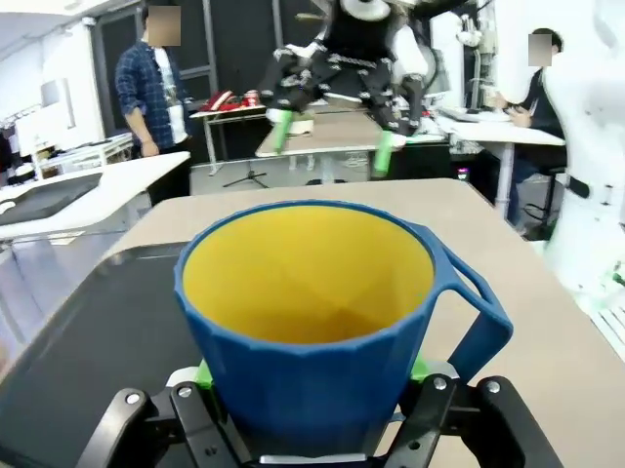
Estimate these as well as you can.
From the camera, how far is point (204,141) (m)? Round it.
4.29m.
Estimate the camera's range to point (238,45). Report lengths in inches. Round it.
154in.
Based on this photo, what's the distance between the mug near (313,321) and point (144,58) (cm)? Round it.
201cm.
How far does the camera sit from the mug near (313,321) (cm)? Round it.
14cm.
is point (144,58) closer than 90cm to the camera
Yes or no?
No.
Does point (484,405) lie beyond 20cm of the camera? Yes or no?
No.
